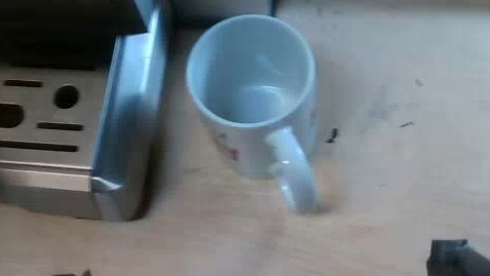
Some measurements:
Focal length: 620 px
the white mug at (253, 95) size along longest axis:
0.12 metres.
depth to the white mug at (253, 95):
0.48 metres.
